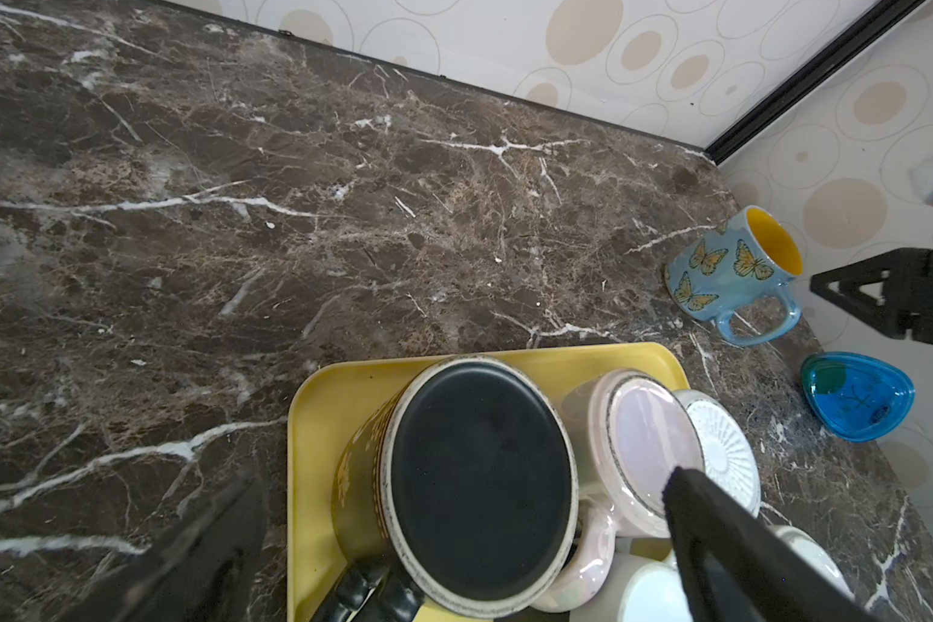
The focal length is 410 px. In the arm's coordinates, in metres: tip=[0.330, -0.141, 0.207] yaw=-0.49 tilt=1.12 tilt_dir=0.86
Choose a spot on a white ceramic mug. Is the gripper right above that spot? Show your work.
White ceramic mug: pixel (628, 425)
Spot straight below the gripper: (365, 529)
Offset right in the image ≈ 0.138 m
Offset up in the image ≈ 0.047 m
Image right, in the arm's axes = (cos(yaw), sin(yaw)) = (cos(-0.49), sin(-0.49)) = (0.882, -0.471)
Image up, in the arm's axes = (-sin(yaw), cos(yaw)) = (0.471, 0.882)
Move = offset right × image right + offset up × image up = 0.138 × (0.882, -0.471) + 0.047 × (0.471, 0.882) = (0.144, -0.024) m
Target = tip + move = (0.330, -0.141) + (0.144, -0.024) = (0.474, -0.165) m
Length of the move = √(0.144² + (-0.024)²) = 0.146 m
Lined up (within 0.02 m)? 0.146 ≥ 0.02, so no
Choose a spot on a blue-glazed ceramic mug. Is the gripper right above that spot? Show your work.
Blue-glazed ceramic mug: pixel (742, 264)
Spot straight below the gripper: (365, 529)
Offset right in the image ≈ 0.368 m
Offset up in the image ≈ 0.228 m
Image right, in the arm's axes = (cos(yaw), sin(yaw)) = (cos(-0.49), sin(-0.49)) = (0.882, -0.471)
Image up, in the arm's axes = (-sin(yaw), cos(yaw)) = (0.471, 0.882)
Move = offset right × image right + offset up × image up = 0.368 × (0.882, -0.471) + 0.228 × (0.471, 0.882) = (0.432, 0.028) m
Target = tip + move = (0.330, -0.141) + (0.432, 0.028) = (0.762, -0.113) m
Length of the move = √(0.432² + 0.028²) = 0.433 m
Lined up (within 0.02 m)? 0.433 ≥ 0.02, so no
